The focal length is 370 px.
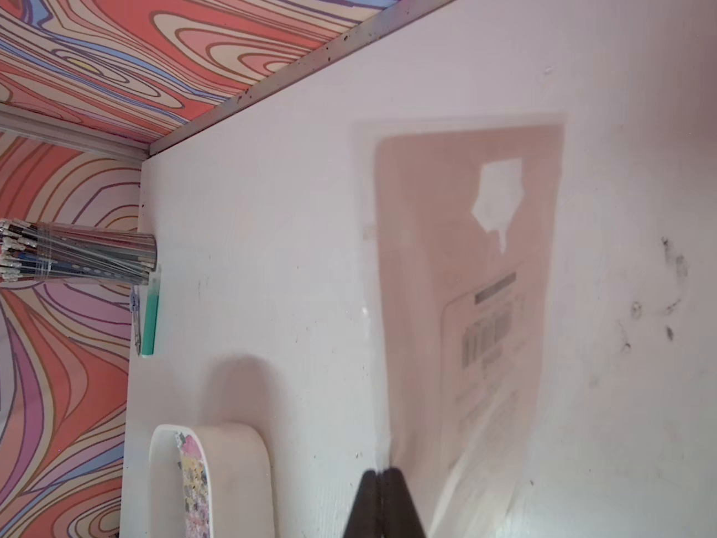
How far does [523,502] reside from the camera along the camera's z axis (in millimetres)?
190

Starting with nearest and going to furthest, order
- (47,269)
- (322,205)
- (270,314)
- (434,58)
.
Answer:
(434,58) < (322,205) < (270,314) < (47,269)

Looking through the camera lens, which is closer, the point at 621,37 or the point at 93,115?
the point at 621,37

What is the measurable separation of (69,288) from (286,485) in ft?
2.003

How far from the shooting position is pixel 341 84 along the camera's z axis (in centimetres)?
33.1

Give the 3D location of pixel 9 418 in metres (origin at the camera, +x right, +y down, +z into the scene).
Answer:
(-0.594, 0.240, 0.667)

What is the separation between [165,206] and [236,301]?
297mm

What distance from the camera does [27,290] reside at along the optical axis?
26.72 inches

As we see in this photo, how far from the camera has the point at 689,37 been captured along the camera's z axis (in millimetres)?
156

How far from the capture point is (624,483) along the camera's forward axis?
15.9 cm

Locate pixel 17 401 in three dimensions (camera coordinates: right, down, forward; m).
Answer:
(-0.585, 0.214, 0.674)

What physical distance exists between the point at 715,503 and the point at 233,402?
41.0 centimetres

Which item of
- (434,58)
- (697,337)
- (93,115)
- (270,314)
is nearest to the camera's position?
(697,337)

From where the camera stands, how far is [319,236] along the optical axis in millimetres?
336

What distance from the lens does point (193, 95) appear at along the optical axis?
522 mm

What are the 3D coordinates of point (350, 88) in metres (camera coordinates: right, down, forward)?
(-0.006, -0.144, 0.322)

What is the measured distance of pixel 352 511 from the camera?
77mm

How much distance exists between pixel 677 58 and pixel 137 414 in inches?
31.51

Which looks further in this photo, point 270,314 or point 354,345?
point 270,314

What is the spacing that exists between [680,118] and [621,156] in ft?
0.081

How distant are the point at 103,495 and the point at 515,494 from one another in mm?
866

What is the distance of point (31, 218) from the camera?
26.61 inches

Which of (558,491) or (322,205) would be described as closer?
(558,491)
